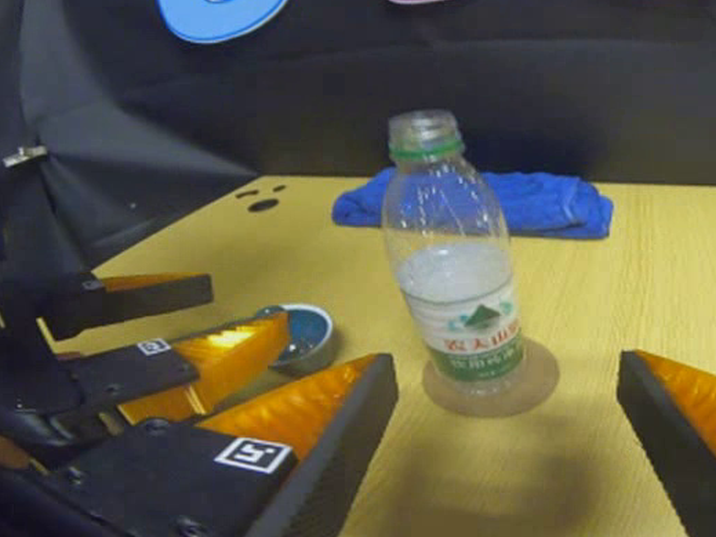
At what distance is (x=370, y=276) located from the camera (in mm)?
449

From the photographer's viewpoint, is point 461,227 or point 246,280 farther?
point 246,280

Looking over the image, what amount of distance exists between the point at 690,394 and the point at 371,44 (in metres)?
0.57

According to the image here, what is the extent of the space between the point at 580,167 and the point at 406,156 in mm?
435

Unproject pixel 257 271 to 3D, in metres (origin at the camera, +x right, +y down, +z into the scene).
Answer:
(-0.135, 0.007, 0.532)

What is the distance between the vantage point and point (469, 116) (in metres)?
0.52

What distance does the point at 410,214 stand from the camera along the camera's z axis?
18.4 centimetres

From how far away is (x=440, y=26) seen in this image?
433mm

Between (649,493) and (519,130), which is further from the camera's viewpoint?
(519,130)

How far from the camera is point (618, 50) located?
349mm

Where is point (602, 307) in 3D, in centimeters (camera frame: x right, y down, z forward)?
(19.8, 4.1, 30.3)

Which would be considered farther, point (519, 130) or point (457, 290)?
point (519, 130)

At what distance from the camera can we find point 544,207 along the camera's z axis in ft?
1.34

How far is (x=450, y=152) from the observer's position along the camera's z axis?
17.5 cm

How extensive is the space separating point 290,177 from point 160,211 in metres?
0.35

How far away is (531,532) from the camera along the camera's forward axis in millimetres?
167

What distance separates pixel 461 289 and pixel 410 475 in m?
0.14
